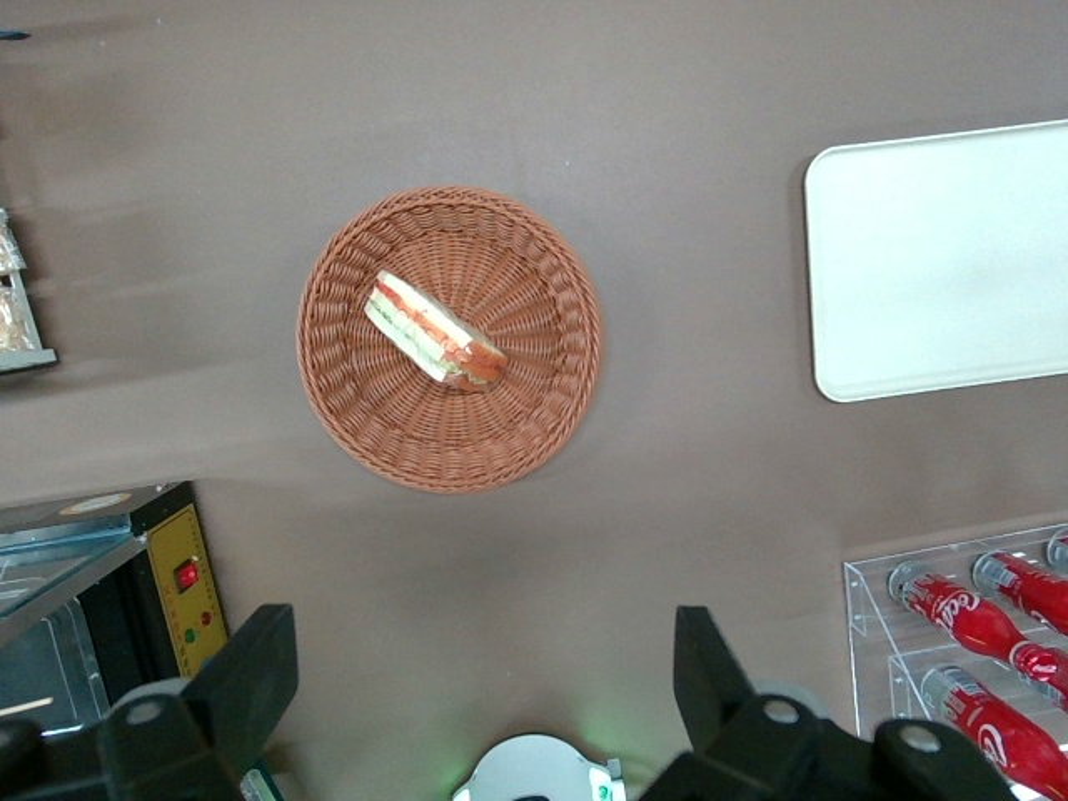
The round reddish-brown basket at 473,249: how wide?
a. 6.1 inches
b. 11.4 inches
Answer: b
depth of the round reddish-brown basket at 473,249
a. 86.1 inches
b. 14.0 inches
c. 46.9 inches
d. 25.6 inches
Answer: d
